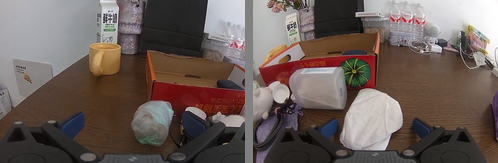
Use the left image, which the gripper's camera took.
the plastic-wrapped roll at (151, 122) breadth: 5.3 centimeters
